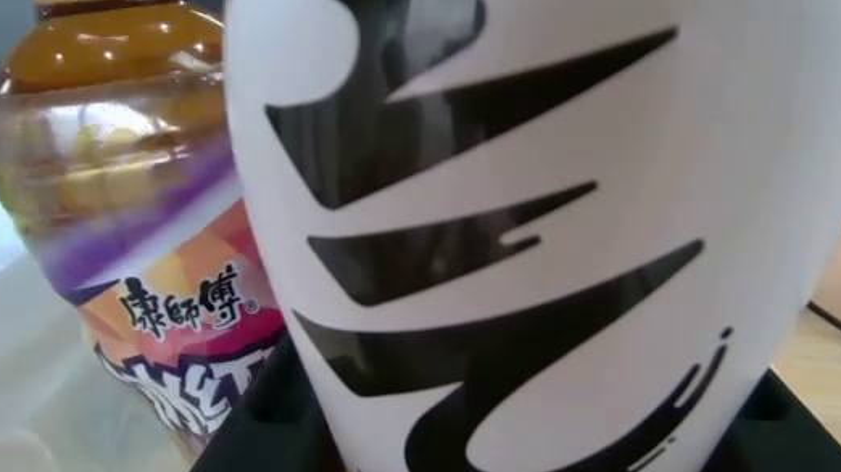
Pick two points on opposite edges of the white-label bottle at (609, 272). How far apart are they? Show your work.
Actual size: about 6.4 cm
Opposite edges: (269, 272), (817, 272)
Size in pixels = 817 - 269 = 548 px
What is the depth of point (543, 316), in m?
0.06
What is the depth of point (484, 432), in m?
0.07
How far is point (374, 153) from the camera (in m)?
0.05
